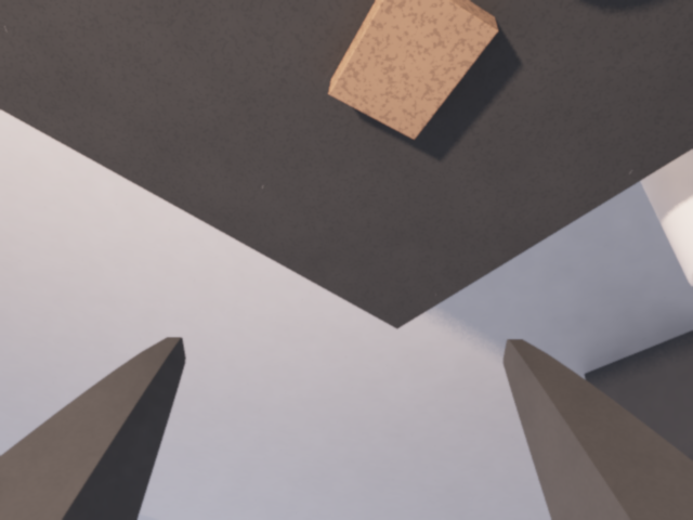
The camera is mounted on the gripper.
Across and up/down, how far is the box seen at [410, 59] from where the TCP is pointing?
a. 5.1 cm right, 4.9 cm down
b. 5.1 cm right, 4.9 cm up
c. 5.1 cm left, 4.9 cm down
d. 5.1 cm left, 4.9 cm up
b. 5.1 cm right, 4.9 cm up
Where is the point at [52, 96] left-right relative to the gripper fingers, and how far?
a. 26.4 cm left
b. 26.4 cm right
a. 26.4 cm left
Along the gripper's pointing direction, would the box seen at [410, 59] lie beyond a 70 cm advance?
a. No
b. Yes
a. No
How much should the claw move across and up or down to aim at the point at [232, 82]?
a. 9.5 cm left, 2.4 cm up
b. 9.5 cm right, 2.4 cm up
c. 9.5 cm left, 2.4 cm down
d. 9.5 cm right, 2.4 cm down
a. 9.5 cm left, 2.4 cm up
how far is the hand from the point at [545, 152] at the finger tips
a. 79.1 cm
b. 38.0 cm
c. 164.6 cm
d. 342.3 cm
b. 38.0 cm
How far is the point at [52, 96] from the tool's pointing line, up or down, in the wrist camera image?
0.9 cm up
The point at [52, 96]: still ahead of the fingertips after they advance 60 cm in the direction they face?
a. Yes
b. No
b. No
